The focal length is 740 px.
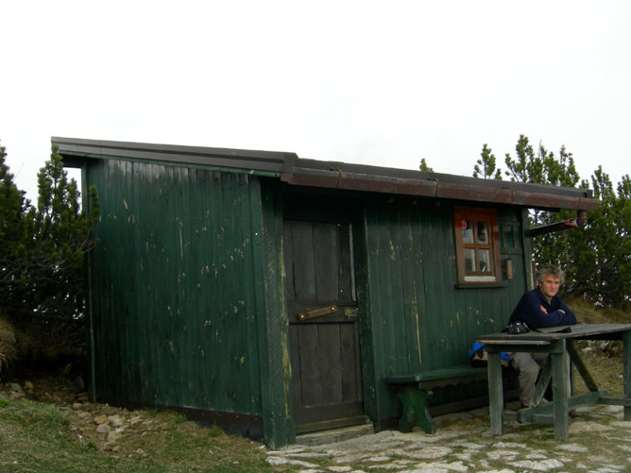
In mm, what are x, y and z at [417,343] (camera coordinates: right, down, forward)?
(1051, 1094, 7525)

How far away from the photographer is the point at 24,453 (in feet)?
17.2

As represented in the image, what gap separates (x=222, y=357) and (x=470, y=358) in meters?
2.70

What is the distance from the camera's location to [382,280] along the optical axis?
23.8 feet

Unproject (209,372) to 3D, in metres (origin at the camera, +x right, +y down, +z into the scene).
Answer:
(-0.98, 1.26, 6.85)

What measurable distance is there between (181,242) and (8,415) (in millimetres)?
2210

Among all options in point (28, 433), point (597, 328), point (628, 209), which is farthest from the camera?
point (628, 209)

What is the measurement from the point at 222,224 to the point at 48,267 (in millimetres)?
2642

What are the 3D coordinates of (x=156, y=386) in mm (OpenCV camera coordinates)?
(-1616, 1526, 7521)

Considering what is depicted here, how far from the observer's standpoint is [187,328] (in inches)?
281

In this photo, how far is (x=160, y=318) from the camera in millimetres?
7502

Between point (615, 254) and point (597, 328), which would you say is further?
point (615, 254)

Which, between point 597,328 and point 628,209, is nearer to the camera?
point 597,328

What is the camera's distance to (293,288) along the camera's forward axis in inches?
272

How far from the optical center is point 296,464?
5546 mm

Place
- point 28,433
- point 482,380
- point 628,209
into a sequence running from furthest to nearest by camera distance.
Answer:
1. point 628,209
2. point 482,380
3. point 28,433

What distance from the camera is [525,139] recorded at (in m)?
14.3

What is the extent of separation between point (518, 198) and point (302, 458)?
3.86m

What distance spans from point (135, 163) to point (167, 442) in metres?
3.02

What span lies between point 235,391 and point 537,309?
2.91m

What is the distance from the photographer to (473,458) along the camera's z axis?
5474 millimetres

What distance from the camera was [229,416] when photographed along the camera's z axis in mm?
6585

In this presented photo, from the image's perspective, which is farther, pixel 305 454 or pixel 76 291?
pixel 76 291
